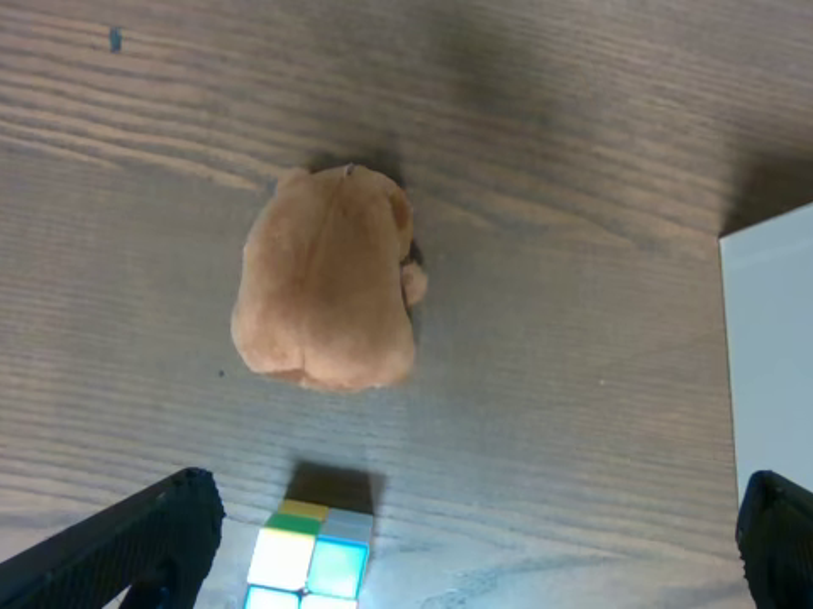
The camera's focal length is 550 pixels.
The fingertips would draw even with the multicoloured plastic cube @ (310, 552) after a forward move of 10.6 cm.
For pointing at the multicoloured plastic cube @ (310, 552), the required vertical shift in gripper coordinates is down.
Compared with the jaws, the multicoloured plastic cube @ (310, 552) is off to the left.
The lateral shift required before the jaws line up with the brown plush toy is 5.7 cm left.
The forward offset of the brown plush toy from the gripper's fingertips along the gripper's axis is 14.0 cm.
